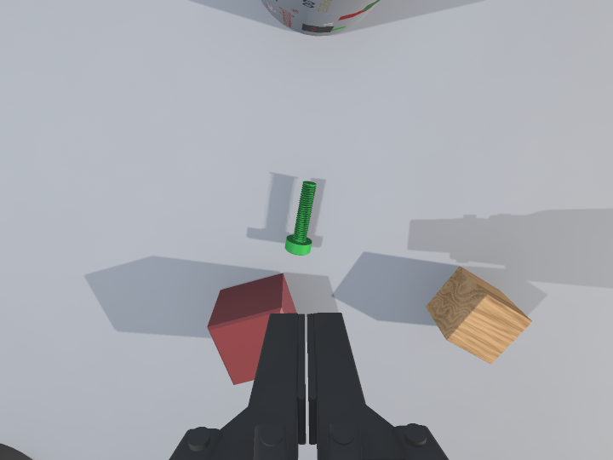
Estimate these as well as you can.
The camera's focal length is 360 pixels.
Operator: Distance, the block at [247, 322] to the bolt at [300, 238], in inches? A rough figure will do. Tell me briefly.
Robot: Just about 2 in.
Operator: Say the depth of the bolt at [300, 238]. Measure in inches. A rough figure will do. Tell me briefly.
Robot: Roughly 8 in.
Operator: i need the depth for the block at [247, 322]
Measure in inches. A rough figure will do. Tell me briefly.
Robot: 7 in from the camera.
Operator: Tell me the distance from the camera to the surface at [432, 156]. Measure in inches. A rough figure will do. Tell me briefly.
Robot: Somewhere near 8 in.
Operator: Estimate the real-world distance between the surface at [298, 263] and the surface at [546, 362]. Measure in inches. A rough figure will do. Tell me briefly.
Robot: roughly 8 in
